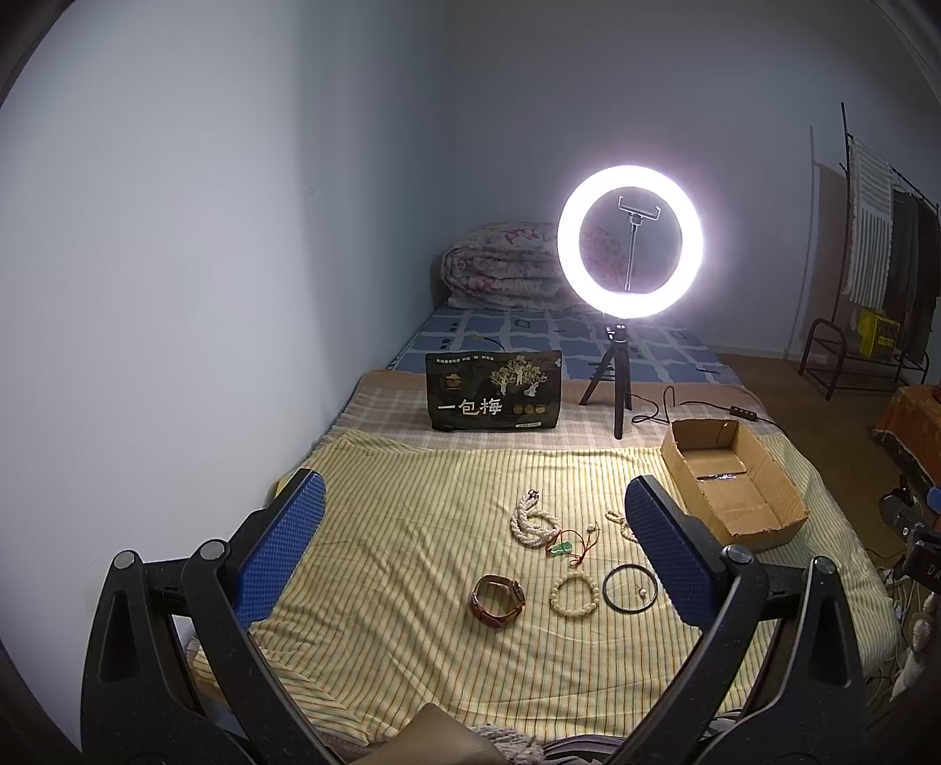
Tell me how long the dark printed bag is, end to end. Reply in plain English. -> Around 23.5cm, longest side.
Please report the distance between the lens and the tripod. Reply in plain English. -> Roughly 62.1cm.
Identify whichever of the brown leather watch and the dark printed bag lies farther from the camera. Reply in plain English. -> The dark printed bag is deeper.
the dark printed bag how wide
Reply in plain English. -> 14.0cm, roughly.
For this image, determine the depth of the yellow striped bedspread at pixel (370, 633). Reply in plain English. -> Depth: 30.5cm.
